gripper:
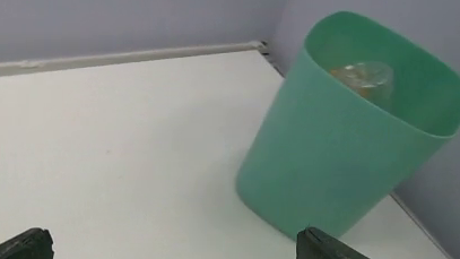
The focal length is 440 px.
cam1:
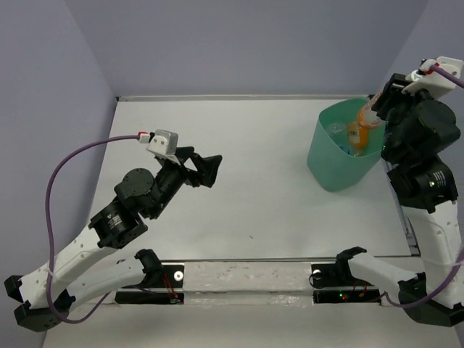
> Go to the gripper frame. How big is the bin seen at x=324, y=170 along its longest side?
~321 mm
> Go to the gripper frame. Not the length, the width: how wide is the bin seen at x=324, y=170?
~187 mm
